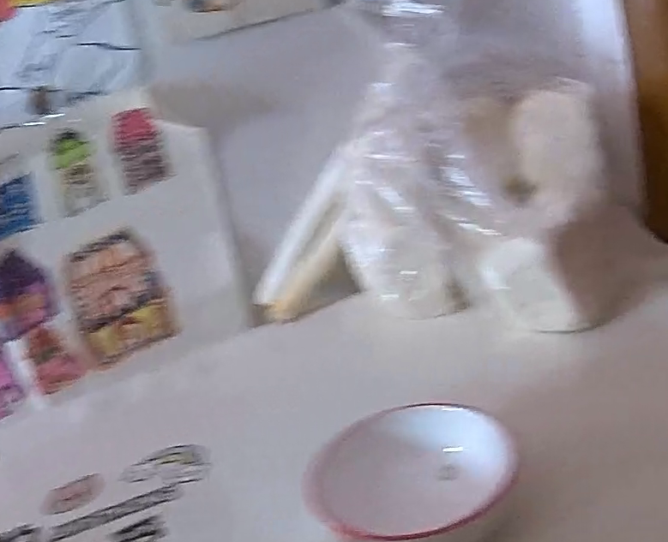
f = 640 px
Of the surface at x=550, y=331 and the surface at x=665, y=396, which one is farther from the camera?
The surface at x=550, y=331.
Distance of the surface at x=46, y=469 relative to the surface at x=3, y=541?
Estimated: 7.1 cm.
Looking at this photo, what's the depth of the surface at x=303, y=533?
About 27.8 cm from the camera.
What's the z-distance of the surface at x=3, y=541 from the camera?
33.2 cm or so.
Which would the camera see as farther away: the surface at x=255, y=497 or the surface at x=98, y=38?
The surface at x=98, y=38 is further away.
